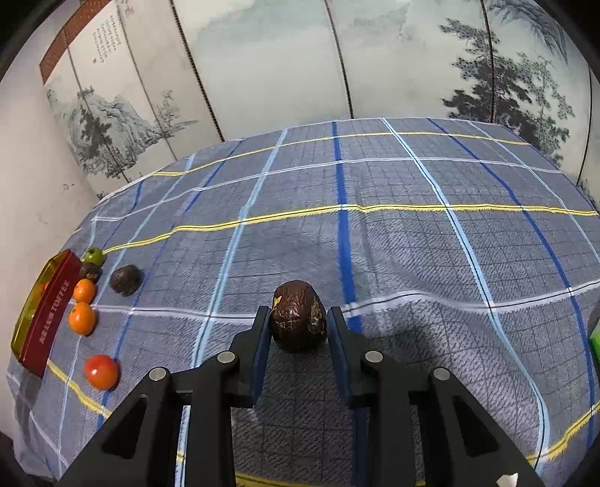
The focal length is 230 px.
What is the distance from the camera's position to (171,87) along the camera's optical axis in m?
0.685

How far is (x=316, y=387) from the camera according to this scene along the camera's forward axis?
0.365ft

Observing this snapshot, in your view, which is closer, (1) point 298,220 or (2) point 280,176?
(1) point 298,220

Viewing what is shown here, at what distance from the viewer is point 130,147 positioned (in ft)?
3.325

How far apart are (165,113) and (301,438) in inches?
49.56

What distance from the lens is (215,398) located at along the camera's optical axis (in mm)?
55

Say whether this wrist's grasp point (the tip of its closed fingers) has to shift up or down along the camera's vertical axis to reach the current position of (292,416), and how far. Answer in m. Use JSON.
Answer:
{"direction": "down", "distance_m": 0.051}

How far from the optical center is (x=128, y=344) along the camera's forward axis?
0.155 meters

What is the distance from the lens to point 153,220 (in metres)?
0.310

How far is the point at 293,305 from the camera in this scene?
0.358ft

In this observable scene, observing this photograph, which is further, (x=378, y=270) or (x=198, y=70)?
(x=198, y=70)

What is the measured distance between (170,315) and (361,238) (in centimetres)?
17.1

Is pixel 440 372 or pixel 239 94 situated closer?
pixel 440 372

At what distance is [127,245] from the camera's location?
0.281 meters

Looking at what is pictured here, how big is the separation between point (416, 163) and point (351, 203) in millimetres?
121

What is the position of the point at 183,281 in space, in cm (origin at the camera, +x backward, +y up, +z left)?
(-19.4, -2.5, 10.7)

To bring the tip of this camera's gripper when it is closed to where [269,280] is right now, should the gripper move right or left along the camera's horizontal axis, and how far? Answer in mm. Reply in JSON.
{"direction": "left", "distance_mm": 23}

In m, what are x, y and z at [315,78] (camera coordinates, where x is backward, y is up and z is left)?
(-0.588, 0.572, -0.054)

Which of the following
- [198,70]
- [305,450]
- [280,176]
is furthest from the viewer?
[198,70]

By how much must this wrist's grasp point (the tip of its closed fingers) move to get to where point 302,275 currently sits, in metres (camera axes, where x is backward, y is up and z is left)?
(-0.035, 0.022, -0.001)

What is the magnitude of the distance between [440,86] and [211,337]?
0.818m

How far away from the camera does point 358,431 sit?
8.9 centimetres

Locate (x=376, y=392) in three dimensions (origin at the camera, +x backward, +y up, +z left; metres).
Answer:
(-0.060, -0.043, -0.025)

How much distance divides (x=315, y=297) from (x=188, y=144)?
1.111 metres

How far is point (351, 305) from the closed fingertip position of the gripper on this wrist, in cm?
3.1

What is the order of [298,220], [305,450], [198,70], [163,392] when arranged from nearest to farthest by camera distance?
[163,392] < [305,450] < [298,220] < [198,70]

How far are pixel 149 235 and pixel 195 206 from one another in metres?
0.082
